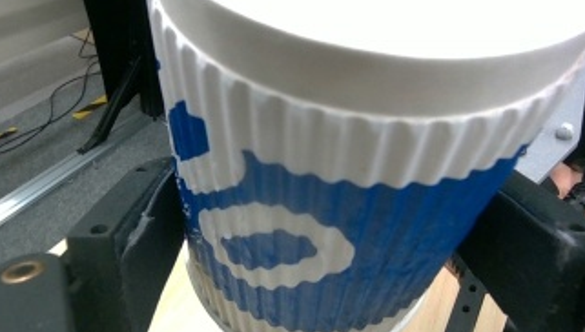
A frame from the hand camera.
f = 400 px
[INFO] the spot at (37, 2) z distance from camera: 1.48 m
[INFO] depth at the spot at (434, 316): 0.50 m
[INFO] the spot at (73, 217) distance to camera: 1.28 m
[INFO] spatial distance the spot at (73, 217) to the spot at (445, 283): 1.19 m
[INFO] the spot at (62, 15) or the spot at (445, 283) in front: the spot at (445, 283)
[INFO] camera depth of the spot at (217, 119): 0.05 m
